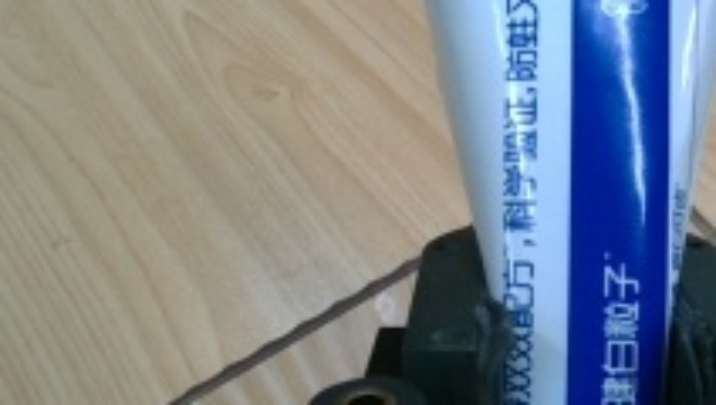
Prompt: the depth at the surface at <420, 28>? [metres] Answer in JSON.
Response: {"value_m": 0.312}

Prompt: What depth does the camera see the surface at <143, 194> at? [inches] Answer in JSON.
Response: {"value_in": 10.9}

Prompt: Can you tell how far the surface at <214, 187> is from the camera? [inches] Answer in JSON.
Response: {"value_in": 10.8}

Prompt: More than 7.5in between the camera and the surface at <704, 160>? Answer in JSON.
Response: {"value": true}

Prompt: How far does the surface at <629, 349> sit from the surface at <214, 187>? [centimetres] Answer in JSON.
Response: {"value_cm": 21.5}

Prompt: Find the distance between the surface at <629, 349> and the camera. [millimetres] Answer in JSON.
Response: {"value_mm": 75}

